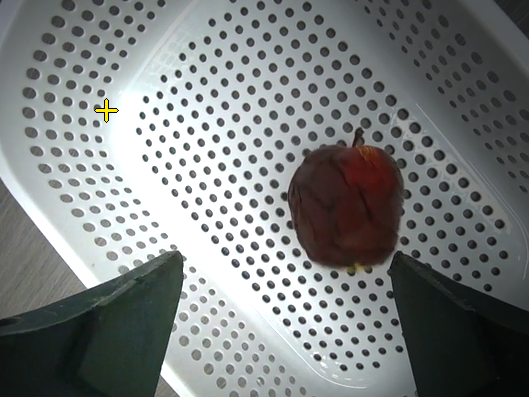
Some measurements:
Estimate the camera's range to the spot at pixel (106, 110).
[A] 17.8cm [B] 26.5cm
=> B
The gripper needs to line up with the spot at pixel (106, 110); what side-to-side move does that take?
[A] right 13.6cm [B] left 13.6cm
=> B
